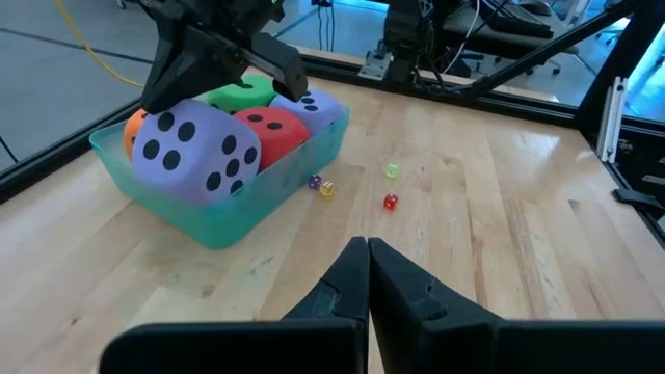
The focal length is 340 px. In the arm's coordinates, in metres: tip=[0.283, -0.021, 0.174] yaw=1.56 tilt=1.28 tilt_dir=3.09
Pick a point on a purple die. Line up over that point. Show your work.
Purple die: at (197, 151)
Where the gripper would land: below the image
Offset right in the image ≈ -0.116 m
Offset up in the image ≈ 0.168 m
Image right, in the arm's axes = (cos(yaw), sin(yaw)) = (cos(1.56), sin(1.56)) = (0.011, 1.000)
Image up, in the arm's axes = (-sin(yaw), cos(yaw)) = (-1.000, 0.011)
Move = offset right × image right + offset up × image up = -0.116 × (0.011, 1.000) + 0.168 × (-1.000, 0.011) = (-0.169, -0.114) m
New position = tip + move = (0.283, -0.021) + (-0.169, -0.114) = (0.114, -0.135) m
Length of the move = √((-0.169)² + (-0.114)²) = 0.204 m
Already lined up (within 0.02 m)? 0.204 ≥ 0.02, so no
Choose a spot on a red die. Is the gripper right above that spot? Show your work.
Red die: at (276, 131)
Where the gripper would land: below the image
Offset right in the image ≈ -0.061 m
Offset up in the image ≈ 0.252 m
Image right, in the arm's axes = (cos(yaw), sin(yaw)) = (cos(1.56), sin(1.56)) = (0.011, 1.000)
Image up, in the arm's axes = (-sin(yaw), cos(yaw)) = (-1.000, 0.011)
Move = offset right × image right + offset up × image up = -0.061 × (0.011, 1.000) + 0.252 × (-1.000, 0.011) = (-0.253, -0.058) m
New position = tip + move = (0.283, -0.021) + (-0.253, -0.058) = (0.030, -0.079) m
Length of the move = √((-0.253)² + (-0.058)²) = 0.260 m
Lined up (within 0.02 m)? 0.260 ≥ 0.02, so no
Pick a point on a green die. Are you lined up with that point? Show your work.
Green die: at (241, 94)
Where the gripper would land: below the image
Offset right in the image ≈ -0.116 m
Offset up in the image ≈ 0.325 m
Image right, in the arm's axes = (cos(yaw), sin(yaw)) = (cos(1.56), sin(1.56)) = (0.011, 1.000)
Image up, in the arm's axes = (-sin(yaw), cos(yaw)) = (-1.000, 0.011)
Move = offset right × image right + offset up × image up = -0.116 × (0.011, 1.000) + 0.325 × (-1.000, 0.011) = (-0.326, -0.112) m
New position = tip + move = (0.283, -0.021) + (-0.326, -0.112) = (-0.043, -0.133) m
Length of the move = √((-0.326)² + (-0.112)²) = 0.345 m
Lined up (within 0.02 m)? 0.345 ≥ 0.02, so no
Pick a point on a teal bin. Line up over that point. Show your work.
Teal bin: at (217, 220)
Where the gripper would land: below the image
Offset right in the image ≈ -0.098 m
Offset up in the image ≈ 0.150 m
Image right, in the arm's axes = (cos(yaw), sin(yaw)) = (cos(1.56), sin(1.56)) = (0.011, 1.000)
Image up, in the arm's axes = (-sin(yaw), cos(yaw)) = (-1.000, 0.011)
Move = offset right × image right + offset up × image up = -0.098 × (0.011, 1.000) + 0.150 × (-1.000, 0.011) = (-0.151, -0.096) m
New position = tip + move = (0.283, -0.021) + (-0.151, -0.096) = (0.132, -0.117) m
Length of the move = √((-0.151)² + (-0.096)²) = 0.179 m
Already lined up (within 0.02 m)? 0.179 ≥ 0.02, so no
